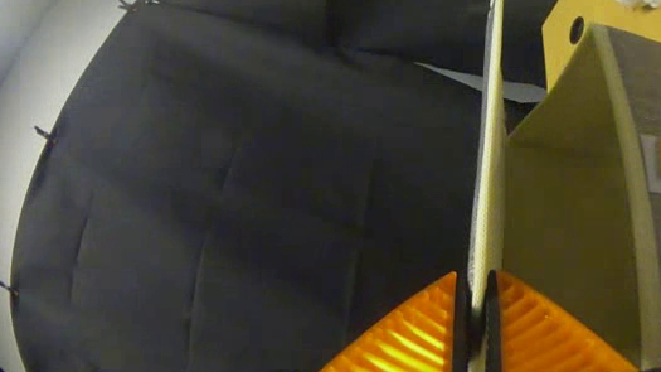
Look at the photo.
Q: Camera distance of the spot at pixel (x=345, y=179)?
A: 41.0 in.
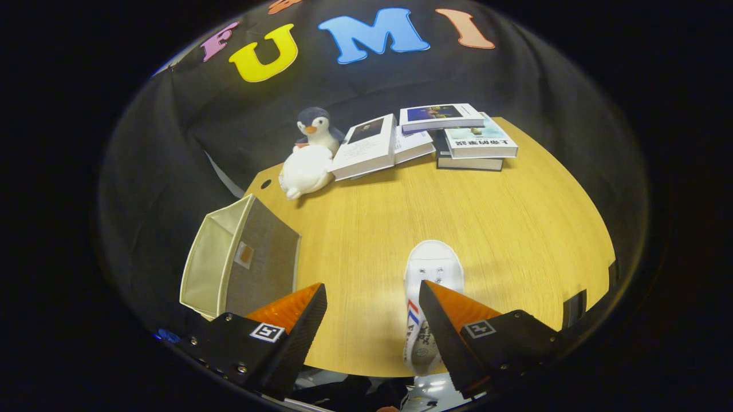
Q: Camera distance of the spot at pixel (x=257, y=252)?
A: 10.9 in.
